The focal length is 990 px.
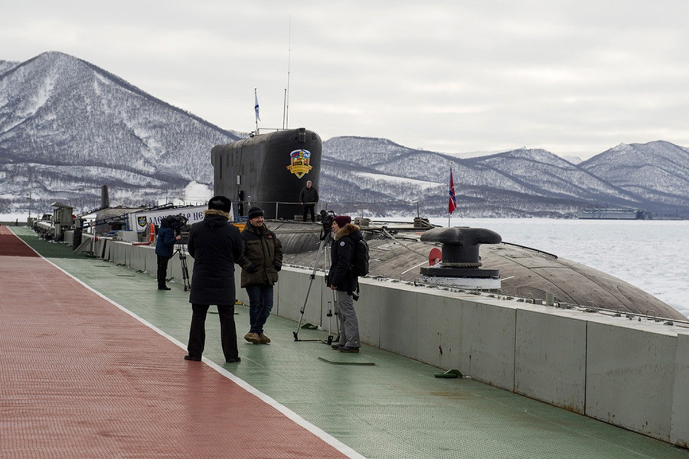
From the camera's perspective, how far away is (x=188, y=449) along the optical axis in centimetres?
717

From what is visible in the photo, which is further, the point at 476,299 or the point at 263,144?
the point at 263,144

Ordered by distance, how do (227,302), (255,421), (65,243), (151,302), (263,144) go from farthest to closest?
(65,243), (263,144), (151,302), (227,302), (255,421)

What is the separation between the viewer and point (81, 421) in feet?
26.0

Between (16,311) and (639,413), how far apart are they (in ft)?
37.6

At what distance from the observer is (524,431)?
333 inches

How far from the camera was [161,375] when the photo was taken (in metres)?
10.6

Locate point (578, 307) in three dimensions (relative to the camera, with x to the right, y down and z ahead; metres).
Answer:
(2.42, 0.81, 10.24)

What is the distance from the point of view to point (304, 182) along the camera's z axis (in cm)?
3434

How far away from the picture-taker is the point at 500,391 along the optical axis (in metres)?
10.4

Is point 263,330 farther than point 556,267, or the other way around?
point 556,267

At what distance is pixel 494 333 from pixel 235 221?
2424cm

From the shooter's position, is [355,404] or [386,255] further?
[386,255]

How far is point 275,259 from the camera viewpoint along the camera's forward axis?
555 inches

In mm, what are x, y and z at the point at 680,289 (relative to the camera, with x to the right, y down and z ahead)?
(23194, 4140, 68250)

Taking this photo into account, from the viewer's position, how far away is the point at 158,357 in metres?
12.0

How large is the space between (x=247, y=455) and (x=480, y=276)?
778 centimetres

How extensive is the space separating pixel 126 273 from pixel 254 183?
632 centimetres

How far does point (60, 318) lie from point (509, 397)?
8.45m

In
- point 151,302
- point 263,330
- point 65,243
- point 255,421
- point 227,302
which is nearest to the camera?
point 255,421

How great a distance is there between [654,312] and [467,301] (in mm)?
9757

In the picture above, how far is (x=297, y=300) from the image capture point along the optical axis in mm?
17594

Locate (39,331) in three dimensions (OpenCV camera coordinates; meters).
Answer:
(-4.28, 1.43, 13.88)
